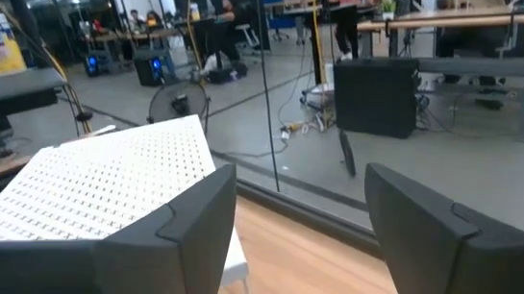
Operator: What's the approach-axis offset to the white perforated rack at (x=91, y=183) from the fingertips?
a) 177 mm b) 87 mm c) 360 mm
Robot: a
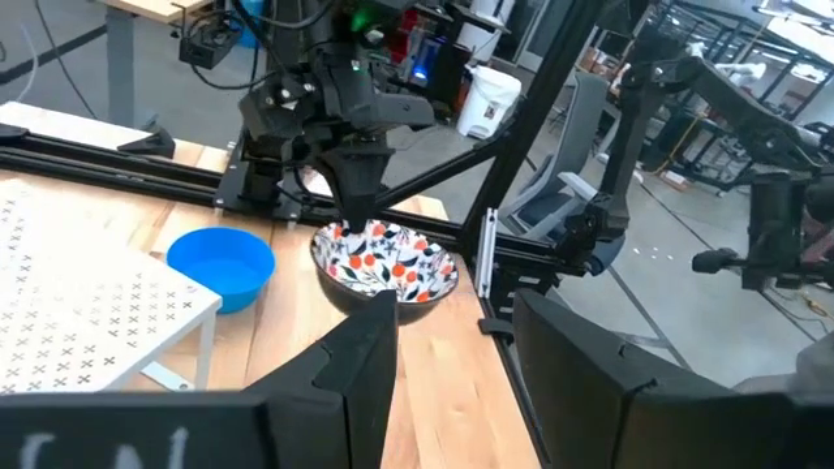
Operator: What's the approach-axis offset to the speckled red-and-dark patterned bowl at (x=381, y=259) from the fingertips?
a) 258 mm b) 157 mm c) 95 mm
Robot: a
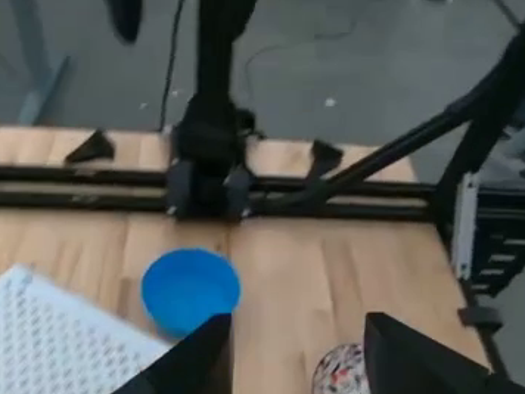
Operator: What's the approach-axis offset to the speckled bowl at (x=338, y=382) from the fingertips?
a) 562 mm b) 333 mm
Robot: b
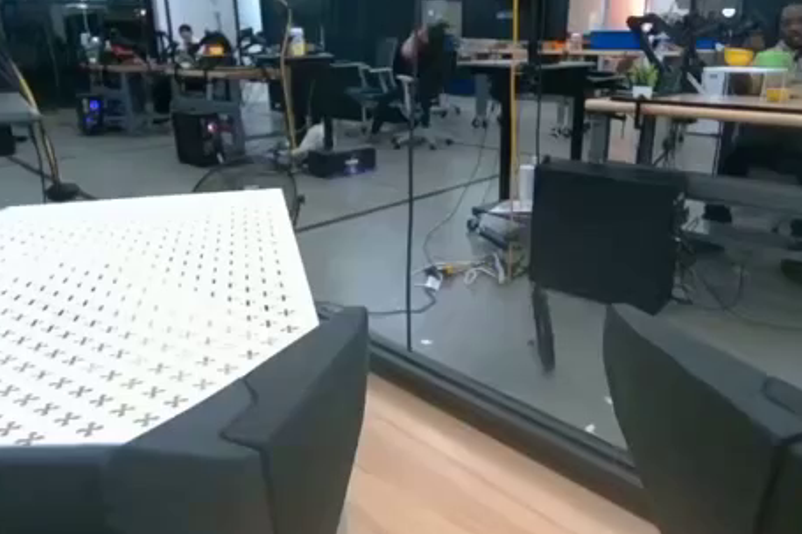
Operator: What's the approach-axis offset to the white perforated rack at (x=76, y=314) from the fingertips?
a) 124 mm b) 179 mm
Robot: a
